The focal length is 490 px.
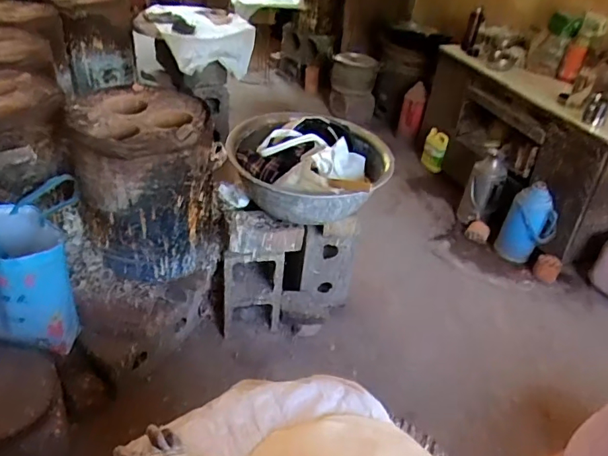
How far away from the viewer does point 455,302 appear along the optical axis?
227.8 centimetres

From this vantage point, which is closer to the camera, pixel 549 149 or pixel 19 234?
pixel 19 234

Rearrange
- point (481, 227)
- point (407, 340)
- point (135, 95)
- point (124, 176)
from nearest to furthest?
point (124, 176) < point (135, 95) < point (407, 340) < point (481, 227)

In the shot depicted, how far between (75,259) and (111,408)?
1.524ft

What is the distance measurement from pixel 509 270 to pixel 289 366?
130.0 cm

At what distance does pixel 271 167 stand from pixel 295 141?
13.2 cm

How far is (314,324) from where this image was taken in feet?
6.13

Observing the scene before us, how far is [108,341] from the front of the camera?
4.921 feet

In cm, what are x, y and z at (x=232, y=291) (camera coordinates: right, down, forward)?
(-25.0, 22.2, 171.0)

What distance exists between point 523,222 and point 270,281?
1382 mm

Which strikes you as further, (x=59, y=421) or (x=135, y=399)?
(x=135, y=399)

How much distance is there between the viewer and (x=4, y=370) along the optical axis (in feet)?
4.34

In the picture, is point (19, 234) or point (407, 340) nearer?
point (19, 234)

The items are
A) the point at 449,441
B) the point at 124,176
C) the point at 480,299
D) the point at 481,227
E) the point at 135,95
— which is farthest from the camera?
the point at 481,227

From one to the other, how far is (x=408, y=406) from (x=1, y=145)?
1553mm

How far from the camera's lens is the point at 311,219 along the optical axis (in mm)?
1581

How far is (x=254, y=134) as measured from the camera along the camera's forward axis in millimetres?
1739

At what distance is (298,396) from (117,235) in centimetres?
75.2

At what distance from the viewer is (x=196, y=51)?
8.036ft

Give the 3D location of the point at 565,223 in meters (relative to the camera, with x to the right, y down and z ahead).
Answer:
(1.280, -0.024, 2.438)

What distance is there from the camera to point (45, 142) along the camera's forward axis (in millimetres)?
1350

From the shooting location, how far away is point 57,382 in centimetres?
137.8

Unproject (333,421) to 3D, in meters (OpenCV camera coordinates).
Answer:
(0.052, 0.344, 0.874)
